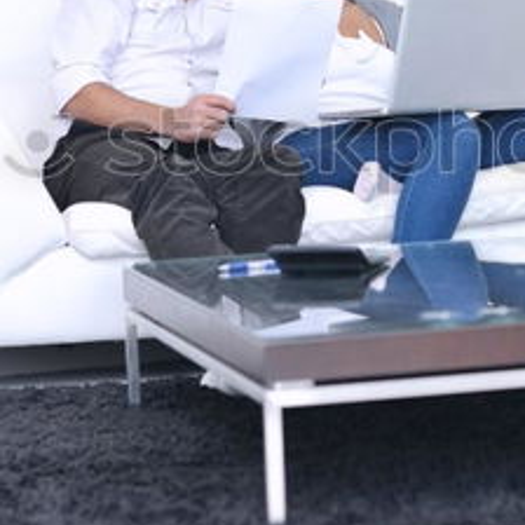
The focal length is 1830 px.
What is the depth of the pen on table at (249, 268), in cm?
302.9
